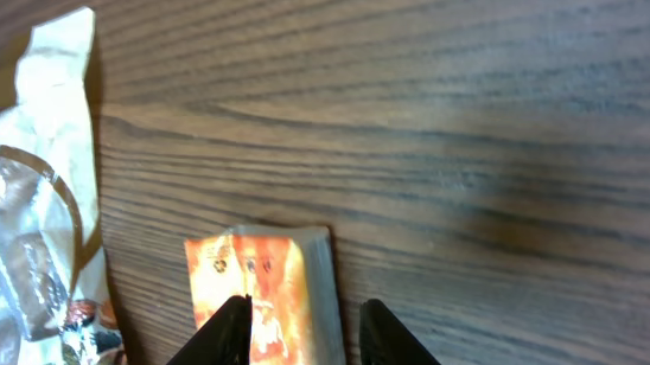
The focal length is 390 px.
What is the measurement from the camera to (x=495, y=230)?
12.2cm

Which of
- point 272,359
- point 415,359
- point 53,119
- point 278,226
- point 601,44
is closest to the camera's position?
point 415,359

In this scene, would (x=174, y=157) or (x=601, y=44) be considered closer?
(x=601, y=44)

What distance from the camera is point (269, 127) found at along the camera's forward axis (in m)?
0.151

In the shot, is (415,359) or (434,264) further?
(434,264)

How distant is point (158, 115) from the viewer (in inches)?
6.86

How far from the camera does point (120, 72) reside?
18.2 cm

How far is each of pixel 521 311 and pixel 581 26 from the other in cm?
8.5

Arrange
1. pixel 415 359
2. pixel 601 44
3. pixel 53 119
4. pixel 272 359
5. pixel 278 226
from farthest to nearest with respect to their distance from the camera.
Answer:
pixel 53 119
pixel 278 226
pixel 272 359
pixel 601 44
pixel 415 359

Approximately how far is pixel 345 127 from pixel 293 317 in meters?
0.067

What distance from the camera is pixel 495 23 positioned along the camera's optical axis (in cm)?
11.7

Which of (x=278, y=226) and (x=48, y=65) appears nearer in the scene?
(x=278, y=226)

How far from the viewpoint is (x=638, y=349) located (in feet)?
0.360

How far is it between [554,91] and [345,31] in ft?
0.226

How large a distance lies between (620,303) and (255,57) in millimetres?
144

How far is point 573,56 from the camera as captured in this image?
0.360ft

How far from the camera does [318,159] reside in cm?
14.4

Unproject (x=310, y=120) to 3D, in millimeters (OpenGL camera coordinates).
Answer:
(-6, 23, -144)

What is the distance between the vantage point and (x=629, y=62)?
0.345ft

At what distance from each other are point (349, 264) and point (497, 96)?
75 mm

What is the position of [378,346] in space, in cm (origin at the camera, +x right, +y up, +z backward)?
(1.0, -3.1, -7.3)

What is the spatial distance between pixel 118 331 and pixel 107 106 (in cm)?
11.2

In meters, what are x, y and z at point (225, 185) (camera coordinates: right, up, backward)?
(-0.042, -0.001, -0.162)
